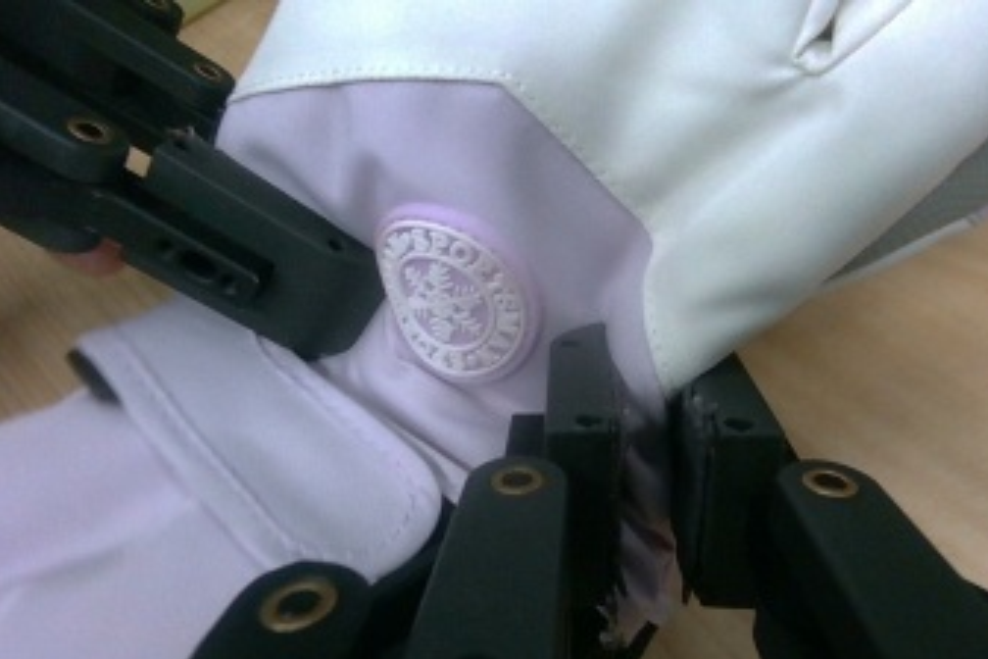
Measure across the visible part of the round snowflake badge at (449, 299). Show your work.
True span ≈ 2.9 cm
Opposite edges: (382, 232), (511, 361)
Span in the image = √((511 − 382)² + (361 − 232)²) = 182 px
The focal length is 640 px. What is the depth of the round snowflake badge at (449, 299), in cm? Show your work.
Distance = focal length × true span / span in the image = 640 × 2.9 / 182 = 10.2 cm
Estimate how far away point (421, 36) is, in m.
0.085
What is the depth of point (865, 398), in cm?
14.5
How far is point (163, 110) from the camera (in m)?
0.123
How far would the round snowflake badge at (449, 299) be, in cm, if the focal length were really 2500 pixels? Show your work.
Distance = focal length × true span / span in the image = 2500 × 2.9 / 182 = 39.8 cm
